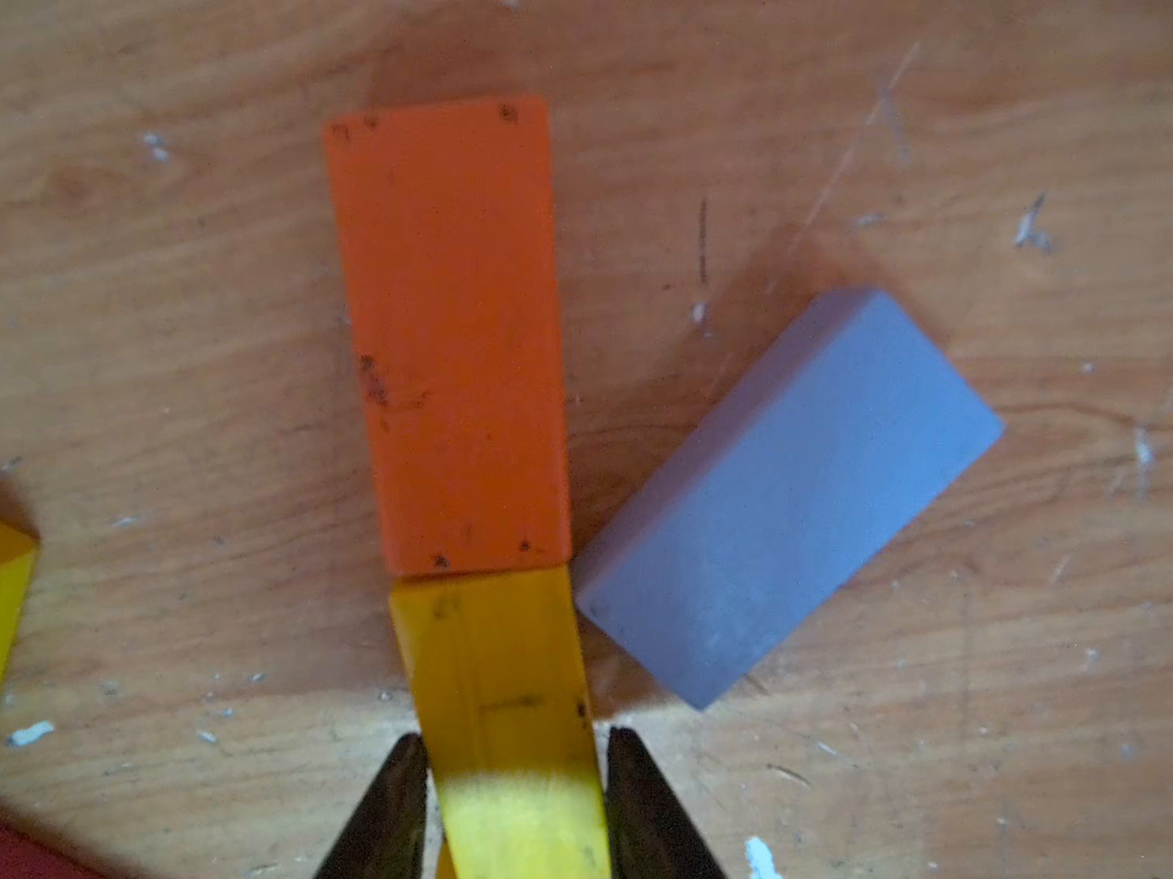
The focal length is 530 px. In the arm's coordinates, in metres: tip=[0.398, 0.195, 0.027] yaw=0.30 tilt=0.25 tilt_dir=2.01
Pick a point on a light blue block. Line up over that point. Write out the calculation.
Light blue block: pixel (853, 424)
Going straight down, the gripper lands at: (523, 761)
Offset right in the picture ≈ 0.046 m
Offset up in the picture ≈ 0.059 m
Picture right, in the arm's axes = (cos(yaw), sin(yaw)) = (cos(0.30), sin(0.30)) = (0.955, 0.296)
Picture up, in the arm's axes = (-sin(yaw), cos(yaw)) = (-0.296, 0.955)
Move = offset right · picture right + offset up · picture up = 0.046 · (0.955, 0.296) + 0.059 · (-0.296, 0.955) = (0.026, 0.070) m
Goal = tip + move = (0.398, 0.195) + (0.026, 0.070) = (0.424, 0.265) m
Length of the move = √(0.026² + 0.070²) = 0.075 m
Lined up to begin with (within 0.02 m)? 0.075 ≥ 0.02, so no
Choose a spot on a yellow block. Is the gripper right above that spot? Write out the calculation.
Yellow block: pixel (485, 634)
Going straight down, the gripper lands at: (523, 761)
Offset right in the picture ≈ -0.006 m
Offset up in the picture ≈ 0.026 m
Picture right, in the arm's axes = (cos(yaw), sin(yaw)) = (cos(0.30), sin(0.30)) = (0.955, 0.296)
Picture up, in the arm's axes = (-sin(yaw), cos(yaw)) = (-0.296, 0.955)
Move = offset right · picture right + offset up · picture up = -0.006 · (0.955, 0.296) + 0.026 · (-0.296, 0.955) = (-0.013, 0.023) m
Goal = tip + move = (0.398, 0.195) + (-0.013, 0.023) = (0.385, 0.218) m
Length of the move = √((-0.013)² + 0.023²) = 0.026 m
Lined up (within 0.02 m)? 0.026 ≥ 0.02, so no
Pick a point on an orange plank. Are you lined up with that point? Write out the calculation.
Orange plank: pixel (438, 171)
Going straight down, the gripper lands at: (523, 761)
Offset right in the picture ≈ -0.011 m
Offset up in the picture ≈ 0.089 m
Picture right, in the arm's axes = (cos(yaw), sin(yaw)) = (cos(0.30), sin(0.30)) = (0.955, 0.296)
Picture up, in the arm's axes = (-sin(yaw), cos(yaw)) = (-0.296, 0.955)
Move = offset right · picture right + offset up · picture up = -0.011 · (0.955, 0.296) + 0.089 · (-0.296, 0.955) = (-0.037, 0.082) m
Goal = tip + move = (0.398, 0.195) + (-0.037, 0.082) = (0.361, 0.277) m
Length of the move = √((-0.037)² + 0.082²) = 0.090 m
Lined up (within 0.02 m)? 0.090 ≥ 0.02, so no
